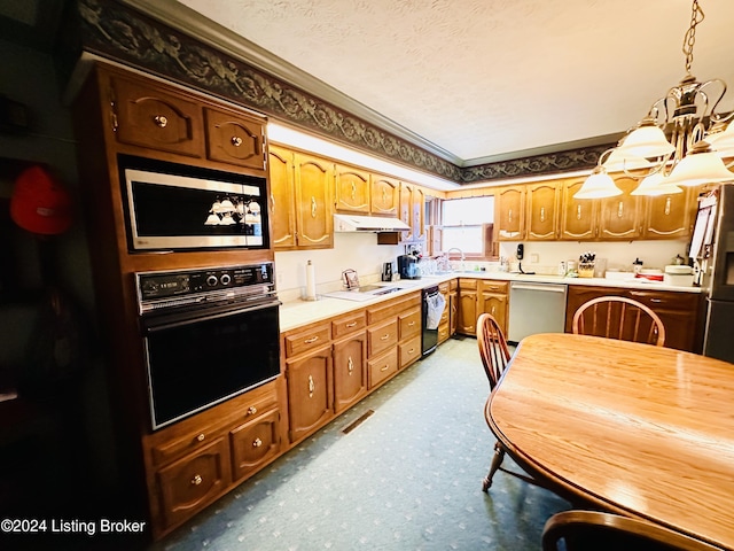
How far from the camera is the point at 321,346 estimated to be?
2.27 metres

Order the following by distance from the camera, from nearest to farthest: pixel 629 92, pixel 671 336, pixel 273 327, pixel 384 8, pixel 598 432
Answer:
1. pixel 598 432
2. pixel 384 8
3. pixel 273 327
4. pixel 629 92
5. pixel 671 336

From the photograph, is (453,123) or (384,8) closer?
(384,8)

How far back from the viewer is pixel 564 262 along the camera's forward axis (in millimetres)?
4145

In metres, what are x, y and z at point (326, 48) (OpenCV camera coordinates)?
(-0.23, -1.30, 1.75)

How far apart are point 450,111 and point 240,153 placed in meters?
1.87

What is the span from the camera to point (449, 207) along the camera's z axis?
497 centimetres

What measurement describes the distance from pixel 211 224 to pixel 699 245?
13.8 ft

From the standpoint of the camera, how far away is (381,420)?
8.18ft

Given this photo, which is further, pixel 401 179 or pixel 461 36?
pixel 401 179

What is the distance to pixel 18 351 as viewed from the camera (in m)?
1.53

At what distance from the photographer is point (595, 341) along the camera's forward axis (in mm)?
1958

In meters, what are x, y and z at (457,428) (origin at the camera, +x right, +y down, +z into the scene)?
(0.70, 1.19, 2.38)

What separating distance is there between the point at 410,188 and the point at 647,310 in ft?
8.61

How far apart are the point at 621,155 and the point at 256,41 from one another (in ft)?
6.50

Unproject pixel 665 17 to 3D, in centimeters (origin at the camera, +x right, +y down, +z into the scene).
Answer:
(149, -129, 153)

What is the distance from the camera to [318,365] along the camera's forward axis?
2.26 metres

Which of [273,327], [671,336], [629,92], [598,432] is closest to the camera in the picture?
[598,432]

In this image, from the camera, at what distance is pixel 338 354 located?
2.43 m

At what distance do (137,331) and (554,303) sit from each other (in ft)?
13.2

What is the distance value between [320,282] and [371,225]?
0.78 m

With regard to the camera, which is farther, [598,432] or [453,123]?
[453,123]

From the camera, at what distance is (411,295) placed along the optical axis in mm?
3350
